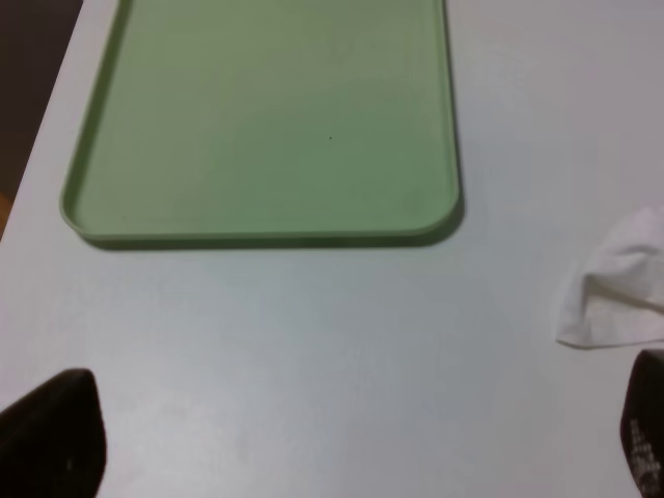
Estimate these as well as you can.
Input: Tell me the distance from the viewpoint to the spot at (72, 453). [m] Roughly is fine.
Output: 0.09
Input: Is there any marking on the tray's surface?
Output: The surface is mostly plain, with a tiny dark speck on it.
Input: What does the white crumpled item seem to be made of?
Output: It seems to be made of soft fabric.
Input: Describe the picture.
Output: A shallow green tray sits on a white table with a crumpled white cloth at the right, and dark gripper fingers show at the lower corners.
